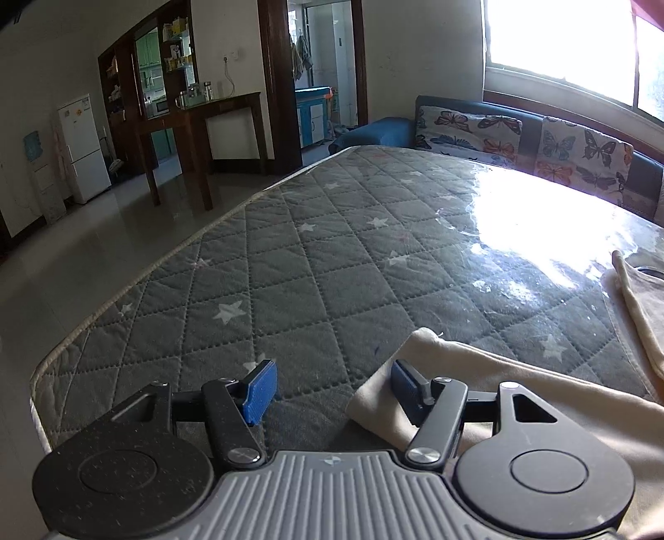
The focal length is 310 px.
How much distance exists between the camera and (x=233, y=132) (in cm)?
253.3

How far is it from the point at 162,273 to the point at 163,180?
3.745m

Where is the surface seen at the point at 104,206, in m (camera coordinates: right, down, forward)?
(-2.796, -1.048, 2.912)

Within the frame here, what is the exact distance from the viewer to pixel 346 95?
11.275 ft

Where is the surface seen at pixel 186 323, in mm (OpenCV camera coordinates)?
(-119, 26, 231)

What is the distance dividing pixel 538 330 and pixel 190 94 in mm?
3105

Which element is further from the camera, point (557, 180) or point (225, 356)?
point (557, 180)

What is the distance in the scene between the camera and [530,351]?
19.3 centimetres

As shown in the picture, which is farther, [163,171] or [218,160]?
[163,171]

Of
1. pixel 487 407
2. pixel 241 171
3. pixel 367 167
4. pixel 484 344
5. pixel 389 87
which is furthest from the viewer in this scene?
pixel 241 171

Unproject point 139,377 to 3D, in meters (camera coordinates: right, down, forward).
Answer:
(-0.141, 0.063, 0.187)

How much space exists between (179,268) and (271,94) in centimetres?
244.4

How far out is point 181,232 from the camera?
2.025 metres

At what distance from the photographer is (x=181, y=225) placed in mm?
2114

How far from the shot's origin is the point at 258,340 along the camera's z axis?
21.8 centimetres

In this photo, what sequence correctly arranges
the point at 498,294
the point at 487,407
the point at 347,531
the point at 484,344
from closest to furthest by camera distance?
the point at 347,531 < the point at 487,407 < the point at 484,344 < the point at 498,294

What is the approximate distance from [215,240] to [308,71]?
4.191m

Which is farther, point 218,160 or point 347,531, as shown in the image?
point 218,160

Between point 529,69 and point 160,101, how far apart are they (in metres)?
5.068

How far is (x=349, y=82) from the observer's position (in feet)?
11.084

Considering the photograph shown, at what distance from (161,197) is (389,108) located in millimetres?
2353

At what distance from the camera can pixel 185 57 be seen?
234.6 centimetres

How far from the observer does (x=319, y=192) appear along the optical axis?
16.99 inches
